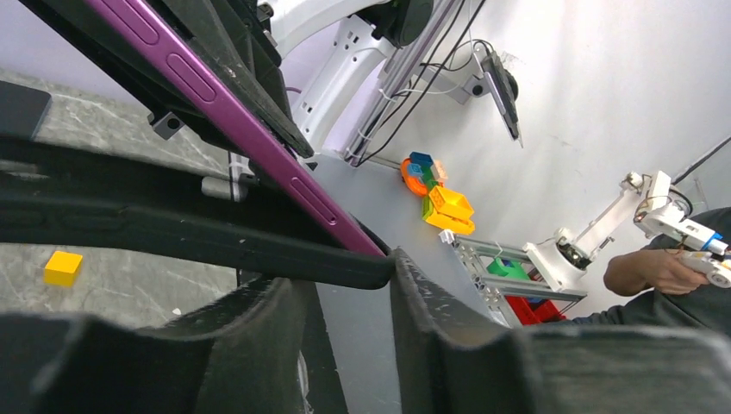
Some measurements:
**the case at pixel (x=171, y=238) further than 190 millimetres from cam
Return a boolean.**
false

**Is the distance from the camera to the phone at pixel (x=232, y=129) smaller than the distance from the camera to the spot at pixel (x=677, y=356)? Return a boolean.**
false

**What's the straight distance from the phone at pixel (x=232, y=129) over to the spot at pixel (x=479, y=327)? Measure in mm.**
75

**How far does the camera sit from the spot at pixel (x=260, y=336)? Measure in mm.**
79

**From where the camera stands, is the spot at pixel (x=615, y=193) or the spot at pixel (x=265, y=169) closer?**
spot at pixel (x=265, y=169)

**Determine whether the spot at pixel (x=479, y=327) or the spot at pixel (x=242, y=126) is closer to the camera.**
spot at pixel (x=479, y=327)

